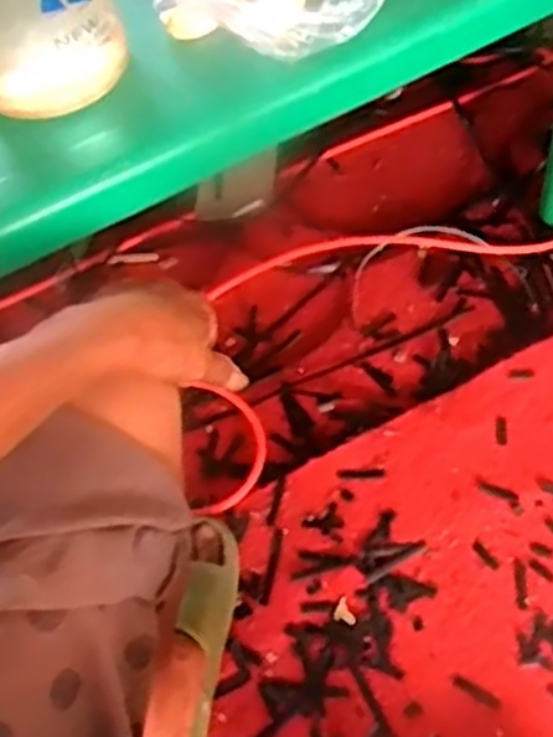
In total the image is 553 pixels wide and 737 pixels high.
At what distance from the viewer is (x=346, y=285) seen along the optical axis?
1074mm

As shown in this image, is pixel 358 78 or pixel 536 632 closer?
pixel 358 78

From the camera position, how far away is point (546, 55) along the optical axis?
4.019 feet

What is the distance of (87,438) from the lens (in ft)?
1.570

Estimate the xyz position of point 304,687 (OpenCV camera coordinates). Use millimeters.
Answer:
(27, 289, 851)

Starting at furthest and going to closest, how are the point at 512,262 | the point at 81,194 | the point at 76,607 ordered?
the point at 512,262 → the point at 81,194 → the point at 76,607

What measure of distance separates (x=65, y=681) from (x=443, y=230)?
0.777 m

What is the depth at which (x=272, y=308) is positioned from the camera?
1072 mm

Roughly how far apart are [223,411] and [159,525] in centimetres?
50.8

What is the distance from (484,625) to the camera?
0.861m

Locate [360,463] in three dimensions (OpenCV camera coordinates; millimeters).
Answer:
(88, 97, 937)

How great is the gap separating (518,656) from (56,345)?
59.0 centimetres

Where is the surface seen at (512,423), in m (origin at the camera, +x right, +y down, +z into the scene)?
(0.252, 0.058, 0.948)

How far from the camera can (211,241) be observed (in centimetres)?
112.2

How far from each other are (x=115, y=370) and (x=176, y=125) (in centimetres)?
17.5

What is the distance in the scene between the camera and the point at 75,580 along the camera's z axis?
460mm

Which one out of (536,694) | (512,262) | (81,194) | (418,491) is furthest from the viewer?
(512,262)

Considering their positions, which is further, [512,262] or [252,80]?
[512,262]

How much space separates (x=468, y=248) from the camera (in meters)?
1.074

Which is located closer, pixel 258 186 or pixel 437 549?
pixel 437 549

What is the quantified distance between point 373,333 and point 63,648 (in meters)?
0.637

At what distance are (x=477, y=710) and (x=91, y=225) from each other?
1.872 feet

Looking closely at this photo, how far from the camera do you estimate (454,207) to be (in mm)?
1136
